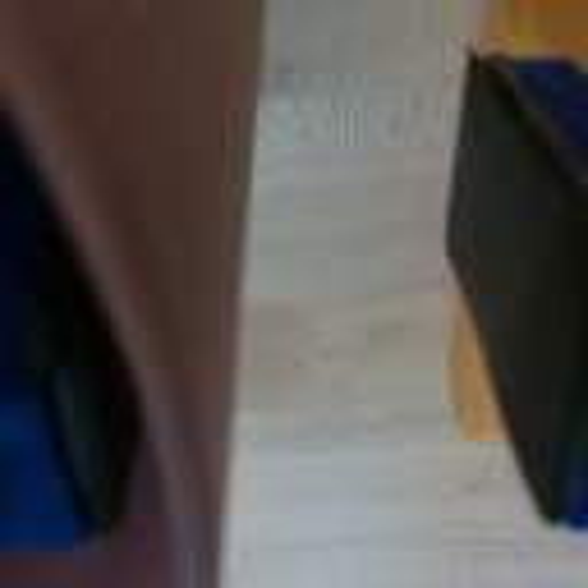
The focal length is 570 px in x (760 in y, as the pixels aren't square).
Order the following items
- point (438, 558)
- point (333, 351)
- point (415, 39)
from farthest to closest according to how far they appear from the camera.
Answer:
point (438, 558) > point (333, 351) > point (415, 39)

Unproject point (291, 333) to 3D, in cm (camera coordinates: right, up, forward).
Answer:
(-0.1, -0.9, 17.6)

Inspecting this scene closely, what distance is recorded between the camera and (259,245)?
0.524ft

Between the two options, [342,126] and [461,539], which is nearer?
[342,126]

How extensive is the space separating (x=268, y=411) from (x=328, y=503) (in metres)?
0.05

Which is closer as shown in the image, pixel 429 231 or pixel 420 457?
pixel 429 231

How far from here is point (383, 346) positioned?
0.18 m

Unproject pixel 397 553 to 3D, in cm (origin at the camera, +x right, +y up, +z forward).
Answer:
(4.2, -8.1, 23.6)

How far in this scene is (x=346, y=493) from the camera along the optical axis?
217 millimetres

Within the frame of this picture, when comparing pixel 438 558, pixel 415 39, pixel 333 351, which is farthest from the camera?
pixel 438 558

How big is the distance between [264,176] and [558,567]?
18.2cm

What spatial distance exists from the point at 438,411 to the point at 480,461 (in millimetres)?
27

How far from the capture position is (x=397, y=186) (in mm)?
148

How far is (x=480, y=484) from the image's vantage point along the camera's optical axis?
21.1 cm

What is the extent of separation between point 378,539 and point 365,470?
0.116ft

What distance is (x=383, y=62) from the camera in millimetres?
131

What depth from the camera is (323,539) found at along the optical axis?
9.21 inches

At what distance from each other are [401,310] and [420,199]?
3.0cm

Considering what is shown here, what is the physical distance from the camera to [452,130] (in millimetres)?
140

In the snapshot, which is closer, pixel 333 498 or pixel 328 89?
pixel 328 89

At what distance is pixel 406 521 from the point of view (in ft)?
0.74

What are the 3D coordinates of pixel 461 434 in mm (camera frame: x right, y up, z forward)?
(58, -37, 197)

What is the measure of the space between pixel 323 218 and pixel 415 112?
0.105 feet
